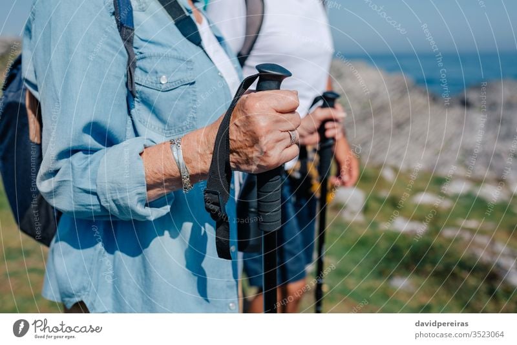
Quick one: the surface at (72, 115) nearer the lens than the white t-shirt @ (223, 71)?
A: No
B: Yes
B

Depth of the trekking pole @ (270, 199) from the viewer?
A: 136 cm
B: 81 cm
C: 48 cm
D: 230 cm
B

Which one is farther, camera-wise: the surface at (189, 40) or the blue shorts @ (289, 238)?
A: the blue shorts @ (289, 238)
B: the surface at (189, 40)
A

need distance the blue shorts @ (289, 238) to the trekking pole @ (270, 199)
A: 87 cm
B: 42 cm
B

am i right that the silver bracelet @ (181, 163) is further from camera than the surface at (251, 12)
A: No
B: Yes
A

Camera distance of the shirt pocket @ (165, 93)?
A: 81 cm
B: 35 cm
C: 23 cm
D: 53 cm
A

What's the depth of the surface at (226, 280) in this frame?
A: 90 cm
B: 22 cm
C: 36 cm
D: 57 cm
A

